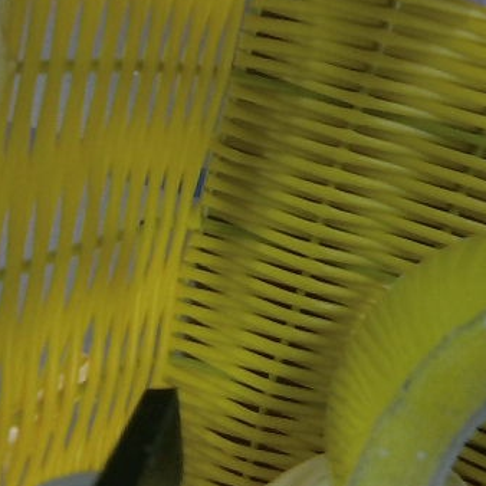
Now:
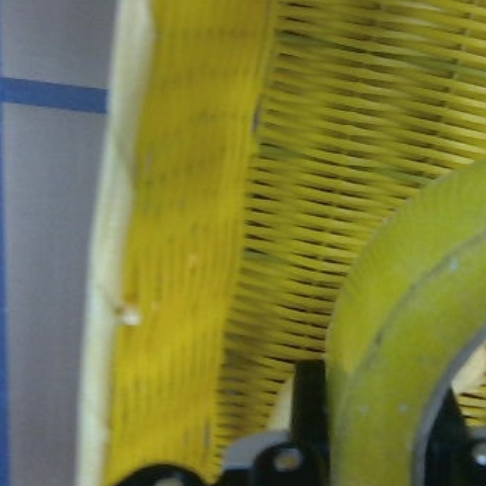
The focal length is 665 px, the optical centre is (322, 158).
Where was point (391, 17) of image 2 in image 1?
[393, 63]
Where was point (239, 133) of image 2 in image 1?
[170, 202]
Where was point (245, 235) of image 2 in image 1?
[174, 333]
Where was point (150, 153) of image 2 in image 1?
[3, 231]
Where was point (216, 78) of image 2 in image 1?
[131, 128]
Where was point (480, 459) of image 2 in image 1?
on the gripper
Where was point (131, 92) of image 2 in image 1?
out of view
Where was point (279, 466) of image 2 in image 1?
on the gripper
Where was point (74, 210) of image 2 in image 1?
out of view
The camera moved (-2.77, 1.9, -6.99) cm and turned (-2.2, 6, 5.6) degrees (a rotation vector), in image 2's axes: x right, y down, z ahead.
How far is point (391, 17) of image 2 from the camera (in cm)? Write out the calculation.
Same point in image 1: (393, 63)
Lens distortion: small
Without the rotation = (393, 63) rotated by (2.2, -6, -5.6) degrees = (313, 34)
Disparity in x = 313 - 391 = -78 px
Pixels from centre = 313 - 322 = -9 px
Depth = (focal length · move right - pixels from centre · move ahead) / disparity = (665 · (-2.77) - (-9) · (-6.99)) / (-78) = (-1842.05 - 62.91) / (-78) = -1904.96 / (-78) = 24.4 cm
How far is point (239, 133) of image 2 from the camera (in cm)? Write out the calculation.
Same point in image 1: (170, 202)
Lens distortion: small
Without the rotation = (170, 202) rotated by (2.2, -6, -5.6) degrees = (99, 196)
Disparity in x = 99 - 239 = -140 px
Pixels from centre = 99 - 322 = -223 px
Depth = (focal length · move right - pixels from centre · move ahead) / disparity = (665 · (-2.77) - (-223) · (-6.99)) / (-140) = (-1842.05 - 1558.77) / (-140) = -3400.82 / (-140) = 24.3 cm
